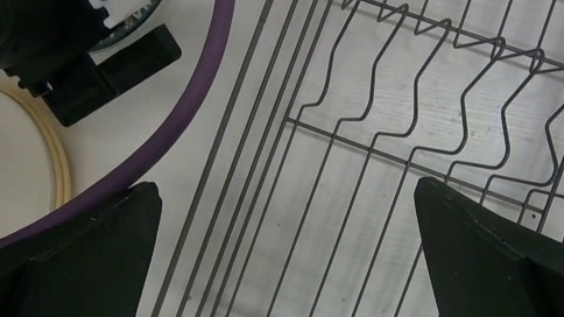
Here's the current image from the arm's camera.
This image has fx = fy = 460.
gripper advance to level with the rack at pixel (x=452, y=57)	20.0 cm
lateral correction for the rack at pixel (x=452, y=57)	right
